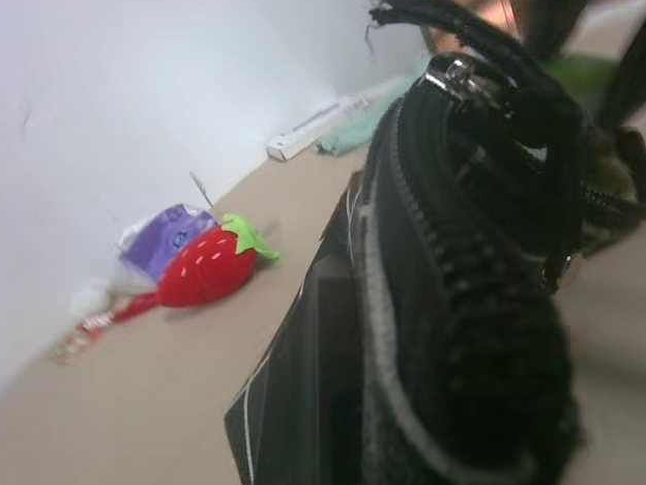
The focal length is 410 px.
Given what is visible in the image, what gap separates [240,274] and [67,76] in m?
0.407

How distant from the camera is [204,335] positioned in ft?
1.126

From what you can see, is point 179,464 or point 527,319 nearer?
point 527,319

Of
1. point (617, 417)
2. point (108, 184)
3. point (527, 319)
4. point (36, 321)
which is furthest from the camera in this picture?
point (108, 184)

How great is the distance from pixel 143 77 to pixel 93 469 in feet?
1.762

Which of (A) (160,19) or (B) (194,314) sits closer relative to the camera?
(B) (194,314)

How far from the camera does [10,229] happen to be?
0.490m

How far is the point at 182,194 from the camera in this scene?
2.115 feet

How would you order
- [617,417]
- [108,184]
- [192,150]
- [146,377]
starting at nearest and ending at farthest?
1. [617,417]
2. [146,377]
3. [108,184]
4. [192,150]

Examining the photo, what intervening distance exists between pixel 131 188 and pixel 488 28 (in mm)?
594

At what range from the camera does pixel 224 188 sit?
0.696 meters

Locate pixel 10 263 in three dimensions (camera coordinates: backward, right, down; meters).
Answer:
(-0.489, -0.383, 0.026)

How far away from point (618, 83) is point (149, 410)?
326 mm

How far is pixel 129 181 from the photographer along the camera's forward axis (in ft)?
1.930

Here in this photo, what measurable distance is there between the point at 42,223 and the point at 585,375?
1.931 feet

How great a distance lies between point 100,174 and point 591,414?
0.603 metres

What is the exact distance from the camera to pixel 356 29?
91.6cm

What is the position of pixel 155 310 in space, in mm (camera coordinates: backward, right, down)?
(-439, -182, 74)

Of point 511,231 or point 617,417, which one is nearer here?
point 511,231

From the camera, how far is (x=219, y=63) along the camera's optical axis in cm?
69.0

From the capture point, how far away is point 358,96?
2.348 ft

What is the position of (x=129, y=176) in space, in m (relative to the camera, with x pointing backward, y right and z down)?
(-0.588, -0.282, -0.096)

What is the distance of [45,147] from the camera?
1.694 ft
